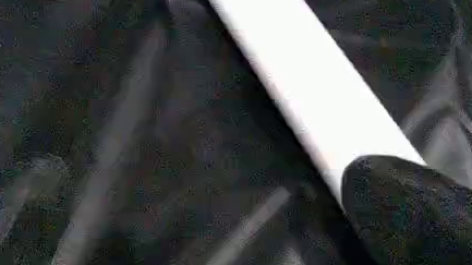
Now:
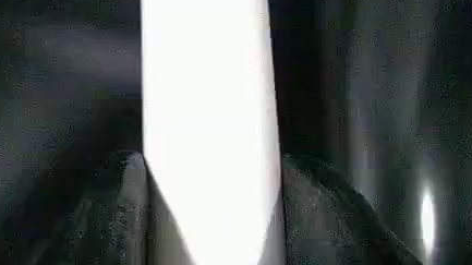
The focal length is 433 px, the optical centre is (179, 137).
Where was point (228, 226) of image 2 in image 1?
out of view
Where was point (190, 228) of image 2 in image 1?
out of view
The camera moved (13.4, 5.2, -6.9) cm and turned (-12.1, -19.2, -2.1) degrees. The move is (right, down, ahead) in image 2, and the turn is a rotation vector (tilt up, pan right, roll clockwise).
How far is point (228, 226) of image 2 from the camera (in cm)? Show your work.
Same point in image 1: out of view, so can't triangulate
Depth by eye ≈ 9.3 cm
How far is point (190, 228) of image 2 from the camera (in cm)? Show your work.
Same point in image 1: out of view, so can't triangulate
Depth by eye ≈ 9.4 cm
